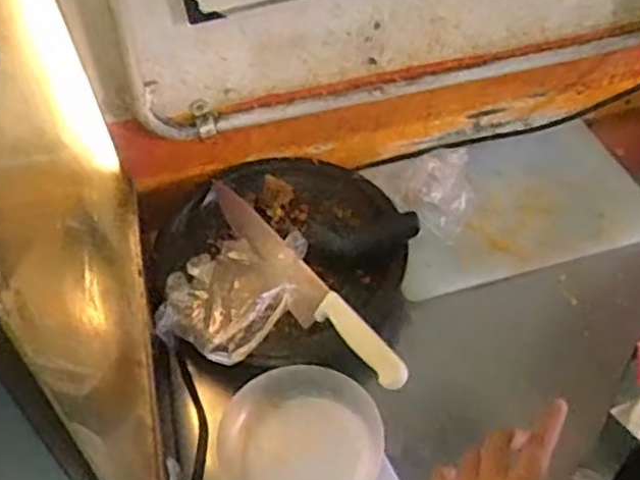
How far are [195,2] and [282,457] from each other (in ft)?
1.556

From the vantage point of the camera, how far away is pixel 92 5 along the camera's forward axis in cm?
70.8

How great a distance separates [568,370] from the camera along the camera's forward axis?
824 millimetres

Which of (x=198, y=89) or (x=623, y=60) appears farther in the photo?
(x=623, y=60)

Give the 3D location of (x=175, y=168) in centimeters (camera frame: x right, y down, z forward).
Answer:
(-18.6, -9.2, 89.6)

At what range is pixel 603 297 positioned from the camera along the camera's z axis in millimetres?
843

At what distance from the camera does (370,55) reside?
2.771ft

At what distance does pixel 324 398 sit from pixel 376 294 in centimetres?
15.5

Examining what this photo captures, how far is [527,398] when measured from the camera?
2.667 feet

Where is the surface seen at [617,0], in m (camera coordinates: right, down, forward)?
(0.368, -0.297, 0.884)

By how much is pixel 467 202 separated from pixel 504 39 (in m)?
0.209

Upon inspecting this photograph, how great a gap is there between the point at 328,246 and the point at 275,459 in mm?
249

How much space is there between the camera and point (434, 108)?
3.040 ft

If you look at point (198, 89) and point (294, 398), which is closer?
point (294, 398)

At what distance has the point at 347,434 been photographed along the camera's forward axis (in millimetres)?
694

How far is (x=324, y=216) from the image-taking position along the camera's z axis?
88.4 cm

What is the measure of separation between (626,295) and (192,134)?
0.549m

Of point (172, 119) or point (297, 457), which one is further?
point (172, 119)

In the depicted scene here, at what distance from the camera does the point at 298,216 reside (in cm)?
88.6

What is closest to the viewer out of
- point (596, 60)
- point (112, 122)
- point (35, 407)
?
point (35, 407)

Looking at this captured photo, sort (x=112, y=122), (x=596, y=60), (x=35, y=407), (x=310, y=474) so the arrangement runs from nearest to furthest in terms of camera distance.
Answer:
(x=35, y=407)
(x=310, y=474)
(x=112, y=122)
(x=596, y=60)

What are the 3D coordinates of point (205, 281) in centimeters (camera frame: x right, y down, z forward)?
(-12.7, 4.6, 77.1)

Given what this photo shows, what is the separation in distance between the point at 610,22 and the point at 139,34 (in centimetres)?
58.9
